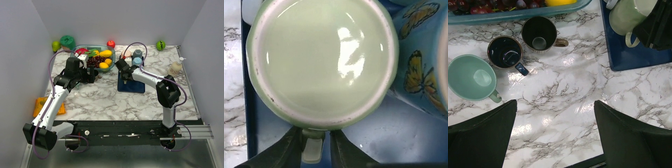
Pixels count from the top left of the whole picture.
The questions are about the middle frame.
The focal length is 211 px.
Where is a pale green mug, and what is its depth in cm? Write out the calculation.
Position in the image: (323, 51)
Opposite edges: (246, 52), (398, 52)
Span in the image = 398 - 246 = 152 px
Physical span: about 7.4 cm
Depth = focal length * physical span / span in the image = 211 * 7.4 / 152 = 10.3 cm
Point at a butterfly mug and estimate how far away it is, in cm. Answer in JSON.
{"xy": [430, 68], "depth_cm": 9.3}
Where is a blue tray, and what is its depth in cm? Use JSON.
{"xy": [403, 132], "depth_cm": 21.0}
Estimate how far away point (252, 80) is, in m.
0.101
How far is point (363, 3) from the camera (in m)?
0.098
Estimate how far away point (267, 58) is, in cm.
9.8
